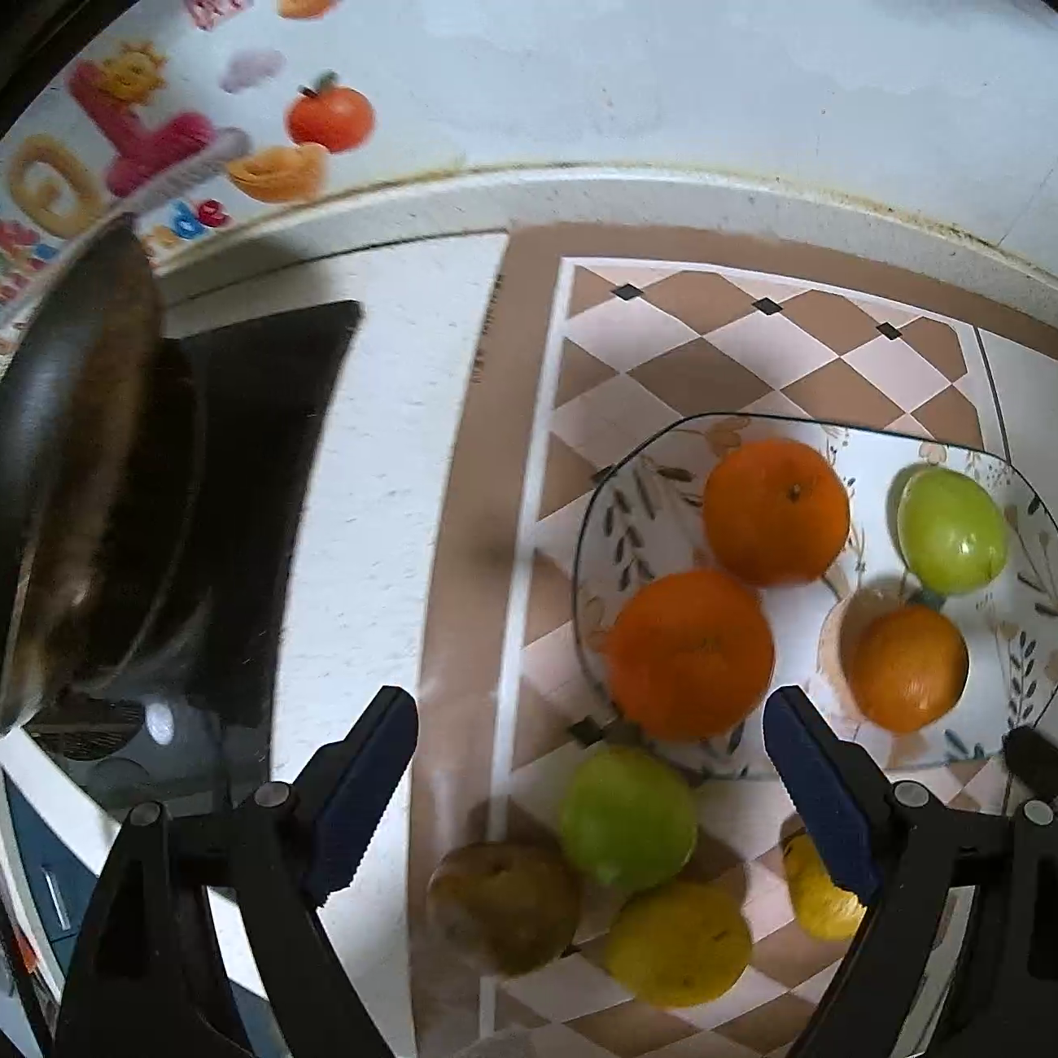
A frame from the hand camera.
Find the true width of the bright orange at 690,648. Report lengths in inches. around 2.3 in
Which one is less deep in the scene, the plate or the bright orange at 690,648? the bright orange
Say how far the plate at 640,531 is from the green apple at 952,531. Report lengths in inches. around 5.5 in
